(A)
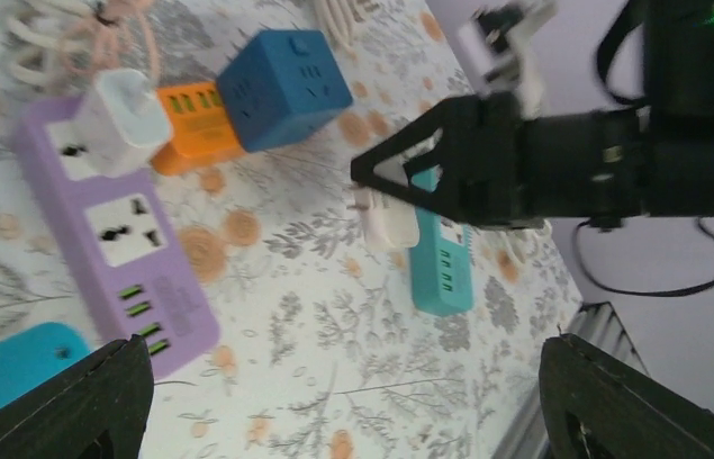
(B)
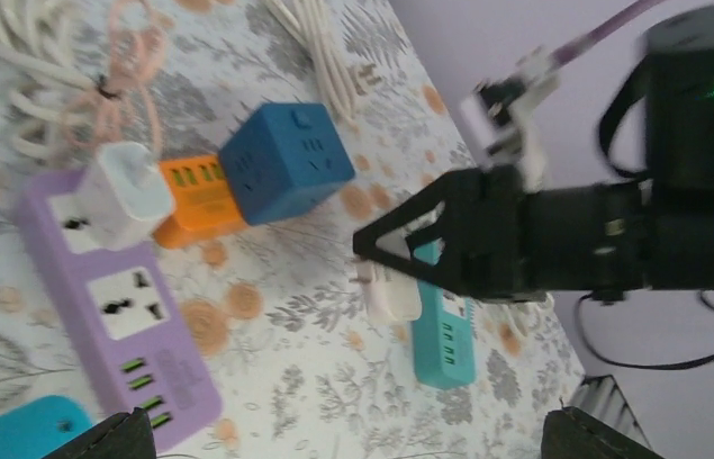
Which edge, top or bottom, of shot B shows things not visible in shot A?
top
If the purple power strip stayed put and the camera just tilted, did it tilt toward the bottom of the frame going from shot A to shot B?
no
